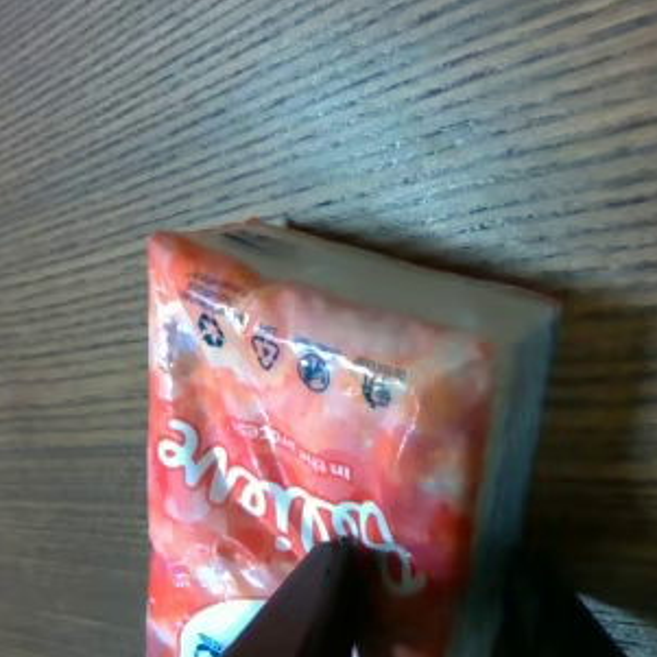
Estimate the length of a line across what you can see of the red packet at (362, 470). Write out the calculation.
True span ≈ 5.3 cm
Edge pixels: (150, 451), (524, 485)
Span in the image = sqrt((524 - 150)^2 + (485 - 451)^2) = 376 px
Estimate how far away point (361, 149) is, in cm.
10.6
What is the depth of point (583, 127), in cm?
8.8
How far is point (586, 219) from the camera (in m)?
0.09
